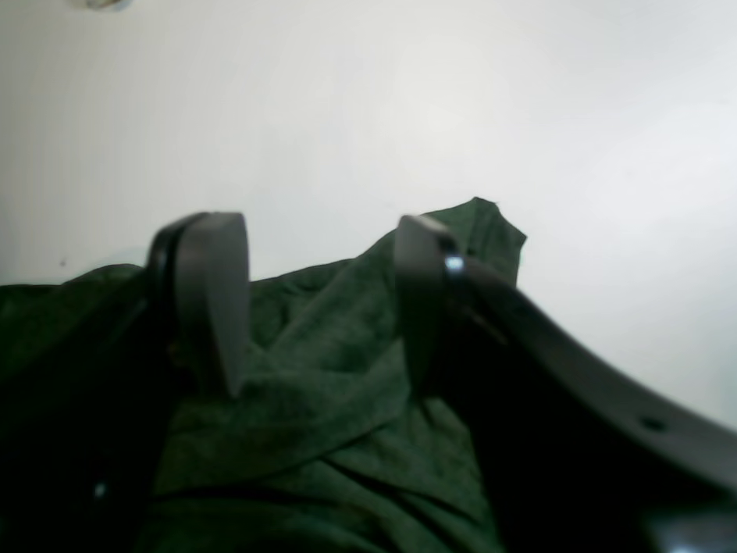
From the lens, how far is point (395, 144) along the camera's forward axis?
255 millimetres

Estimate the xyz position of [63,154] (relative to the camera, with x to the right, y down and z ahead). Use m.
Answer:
(-0.226, -0.091, 0.293)

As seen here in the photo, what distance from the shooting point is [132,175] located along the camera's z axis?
0.912 feet

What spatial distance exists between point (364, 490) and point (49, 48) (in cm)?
41.4

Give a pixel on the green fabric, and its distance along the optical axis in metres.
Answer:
(321, 402), 0.197 metres

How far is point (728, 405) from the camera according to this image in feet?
0.641

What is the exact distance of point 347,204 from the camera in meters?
0.248

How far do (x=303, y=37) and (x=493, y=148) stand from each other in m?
0.154

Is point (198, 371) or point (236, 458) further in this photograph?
point (236, 458)

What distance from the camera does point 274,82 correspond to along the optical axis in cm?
28.2

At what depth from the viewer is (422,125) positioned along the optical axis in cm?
25.6

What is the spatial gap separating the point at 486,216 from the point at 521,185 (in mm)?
33

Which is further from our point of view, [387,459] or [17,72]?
[17,72]

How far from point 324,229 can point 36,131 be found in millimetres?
253

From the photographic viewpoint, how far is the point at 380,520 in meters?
0.186

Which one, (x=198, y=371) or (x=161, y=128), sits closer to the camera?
(x=198, y=371)

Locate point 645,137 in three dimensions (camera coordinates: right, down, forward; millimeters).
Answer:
(141, -72, 236)

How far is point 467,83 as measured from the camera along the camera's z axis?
0.854 feet
